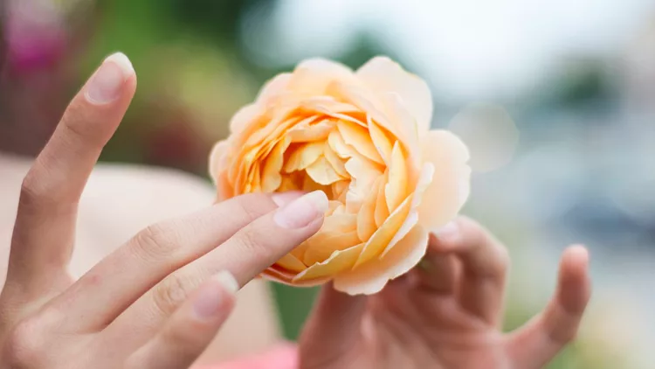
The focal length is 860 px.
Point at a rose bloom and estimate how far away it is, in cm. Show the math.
Pixel: (349, 169)
Opposite edges: (257, 97), (437, 230)
Size in pixels = √((437 − 257)² + (230 − 97)²) = 224 px
Physical size ≈ 6.6 cm
Depth = focal length × physical size ÷ size in pixels = 860 × 6.6 ÷ 224 = 25.3 cm
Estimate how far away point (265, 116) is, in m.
0.262
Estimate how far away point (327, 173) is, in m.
0.252
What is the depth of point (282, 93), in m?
0.263
